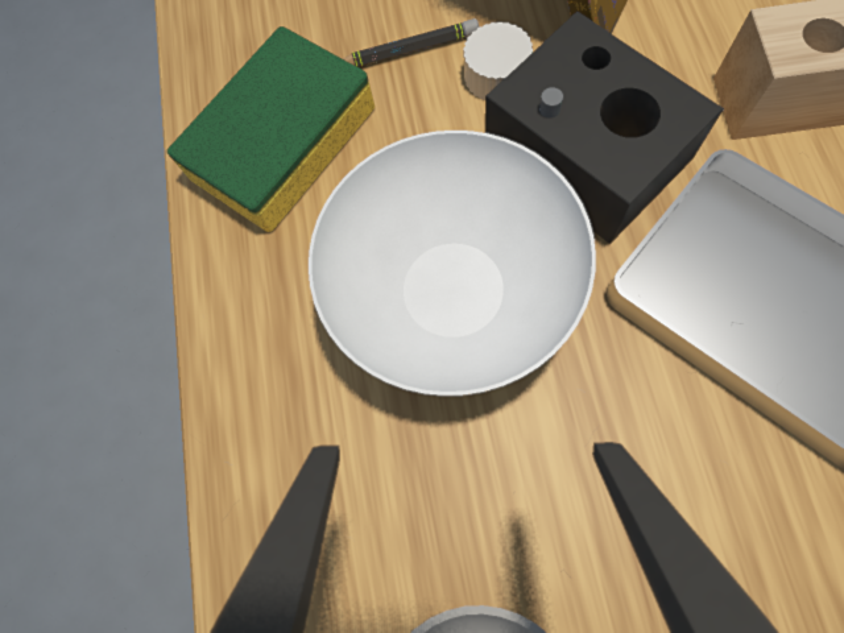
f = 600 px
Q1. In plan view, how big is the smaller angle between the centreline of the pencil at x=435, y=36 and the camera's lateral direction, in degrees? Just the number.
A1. 14

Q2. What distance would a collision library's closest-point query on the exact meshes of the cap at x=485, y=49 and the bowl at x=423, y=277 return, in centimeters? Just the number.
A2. 5.6

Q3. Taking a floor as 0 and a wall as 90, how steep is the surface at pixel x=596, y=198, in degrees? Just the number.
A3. 90

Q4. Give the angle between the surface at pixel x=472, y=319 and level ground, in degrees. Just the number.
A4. 0

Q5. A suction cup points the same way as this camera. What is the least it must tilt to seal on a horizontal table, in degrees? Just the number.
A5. 19

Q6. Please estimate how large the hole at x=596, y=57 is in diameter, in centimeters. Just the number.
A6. 1.4

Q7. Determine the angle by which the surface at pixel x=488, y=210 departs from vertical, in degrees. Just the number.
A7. 48

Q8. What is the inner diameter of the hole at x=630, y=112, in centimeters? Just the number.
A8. 2.7

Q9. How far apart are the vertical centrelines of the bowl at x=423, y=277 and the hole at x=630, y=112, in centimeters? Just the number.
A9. 10.8

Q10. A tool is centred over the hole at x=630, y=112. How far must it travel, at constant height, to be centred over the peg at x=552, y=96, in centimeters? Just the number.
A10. 3.6

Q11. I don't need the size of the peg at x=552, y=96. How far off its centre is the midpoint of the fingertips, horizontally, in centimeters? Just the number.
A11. 16.7

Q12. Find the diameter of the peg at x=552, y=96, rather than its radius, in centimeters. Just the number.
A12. 0.9

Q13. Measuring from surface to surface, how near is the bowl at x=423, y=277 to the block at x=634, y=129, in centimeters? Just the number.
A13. 1.1

